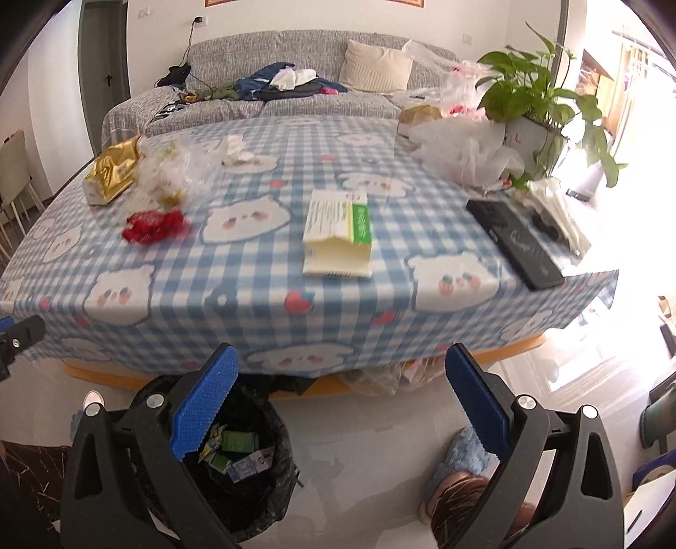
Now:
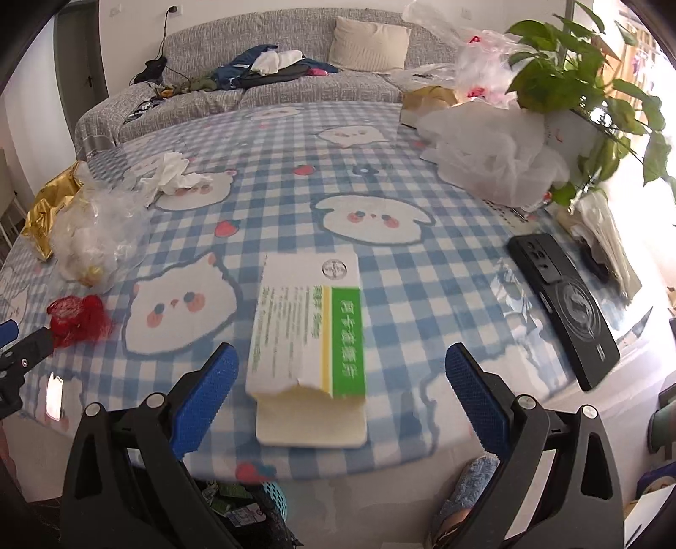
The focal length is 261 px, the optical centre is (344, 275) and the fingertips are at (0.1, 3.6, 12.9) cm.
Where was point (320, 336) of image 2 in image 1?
[346, 220]
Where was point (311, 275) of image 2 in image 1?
[340, 197]
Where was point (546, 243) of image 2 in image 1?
[497, 205]
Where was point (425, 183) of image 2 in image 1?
[412, 169]
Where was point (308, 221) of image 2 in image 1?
[333, 183]
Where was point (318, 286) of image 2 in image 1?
[344, 201]
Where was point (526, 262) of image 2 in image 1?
[478, 212]
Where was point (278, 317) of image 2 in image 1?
[322, 212]
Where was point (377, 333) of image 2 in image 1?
[377, 233]
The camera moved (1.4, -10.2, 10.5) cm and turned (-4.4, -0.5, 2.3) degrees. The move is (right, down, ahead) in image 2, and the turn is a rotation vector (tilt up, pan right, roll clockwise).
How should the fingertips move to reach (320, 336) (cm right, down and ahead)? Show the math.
Same point in image 1: (346, 220)
Lens distortion: small
With the camera's turn undone = (346, 220) rotated by (4.4, 0.5, -2.3) degrees = (346, 199)
Parallax in y = 199 - 336 = -137 px
Pixels from centre = 199 - 275 = -76 px
Depth = (focal length * move down - pixels from centre * move ahead) / parallax = (261 * (-10.2) - (-76) * 10.5) / (-137) = (-2662.2 - (-798)) / (-137) = -1864.2 / (-137) = 13.6 cm
Right of the camera = (x - centre x) * depth / focal length = (320 - 344) * 13.6 / 261 = -1.3 cm
Down from the camera = (y - centre y) * depth / focal length = (336 - 275) * 13.6 / 261 = 3.2 cm
Offset = (right, down, depth) - fingertips = (-1.3, 3.2, 13.6) - (0.1, 3.6, 12.9) = (-1.4, -0.4, 0.7) cm
Between the fingers? maybe
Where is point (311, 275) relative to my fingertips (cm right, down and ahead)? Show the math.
Same point in image 1: (340, 197)
Lens distortion: small
With the camera's turn undone = (340, 197) rotated by (4.4, 0.5, -2.3) degrees = (339, 175)
Parallax in y = 175 - 275 = -100 px
Pixels from centre = 175 - 275 = -100 px
Depth = (focal length * move down - pixels from centre * move ahead) / parallax = (261 * (-10.2) - (-100) * 10.5) / (-100) = (-2662.2 - (-1050)) / (-100) = -1612.2 / (-100) = 16.1 cm
Right of the camera = (x - centre x) * depth / focal length = (311 - 344) * 16.1 / 261 = -2.0 cm
Down from the camera = (y - centre y) * depth / focal length = (275 - 275) * 16.1 / 261 = 0.0 cm
Offset = (right, down, depth) - fingertips = (-2.0, 0.0, 16.1) - (0.1, 3.6, 12.9) = (-2.1, -3.6, 3.2) cm
Between the fingers? no
